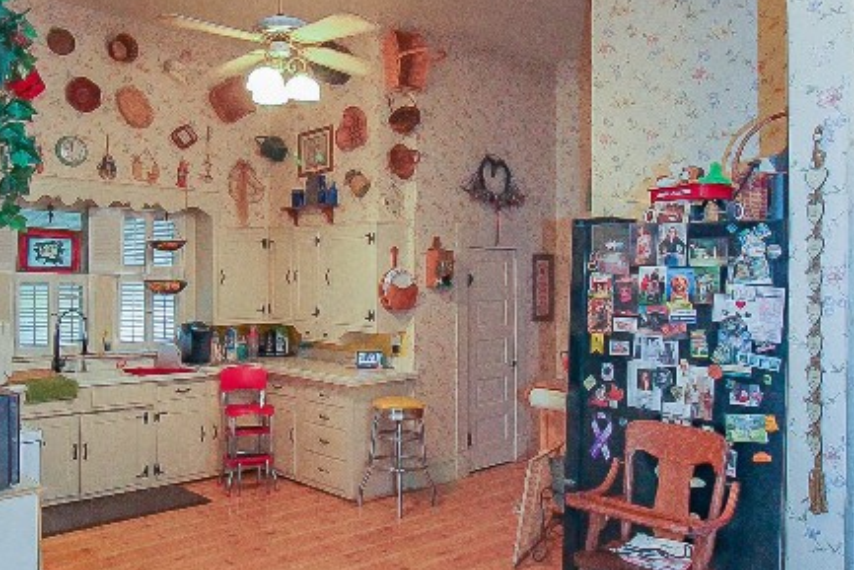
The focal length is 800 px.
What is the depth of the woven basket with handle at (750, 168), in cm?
266.4
